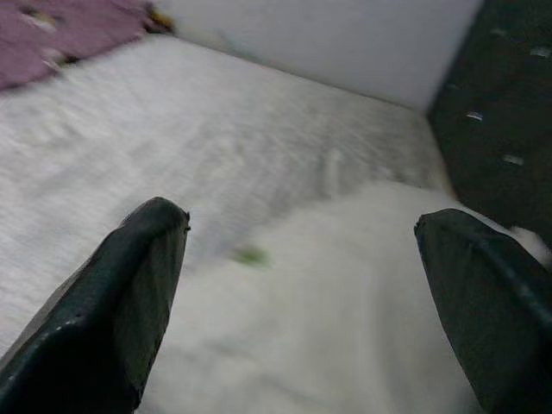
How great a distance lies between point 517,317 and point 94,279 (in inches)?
2.96

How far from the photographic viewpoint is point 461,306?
0.269 ft

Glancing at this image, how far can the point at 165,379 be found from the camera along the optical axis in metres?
0.316

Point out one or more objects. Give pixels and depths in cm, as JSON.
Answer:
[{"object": "pillow", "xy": [344, 319], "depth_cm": 32.9}]

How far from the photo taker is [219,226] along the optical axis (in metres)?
0.637

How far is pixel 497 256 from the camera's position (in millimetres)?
71

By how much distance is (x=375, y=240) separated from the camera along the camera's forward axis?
423 millimetres

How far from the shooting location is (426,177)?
0.956 meters

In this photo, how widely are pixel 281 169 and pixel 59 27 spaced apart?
944 millimetres

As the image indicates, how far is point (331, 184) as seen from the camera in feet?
2.726

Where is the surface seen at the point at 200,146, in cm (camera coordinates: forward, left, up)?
(82.6, 17.7, 13.7)

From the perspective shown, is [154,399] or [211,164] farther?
[211,164]

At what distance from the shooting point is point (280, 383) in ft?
0.939

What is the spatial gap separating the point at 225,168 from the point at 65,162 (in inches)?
12.20

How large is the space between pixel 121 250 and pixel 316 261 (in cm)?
33.1

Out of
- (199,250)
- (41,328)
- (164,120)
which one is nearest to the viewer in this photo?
(41,328)

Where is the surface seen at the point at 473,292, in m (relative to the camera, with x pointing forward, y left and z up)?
(0.077, -0.043, -0.019)

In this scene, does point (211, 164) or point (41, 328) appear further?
point (211, 164)
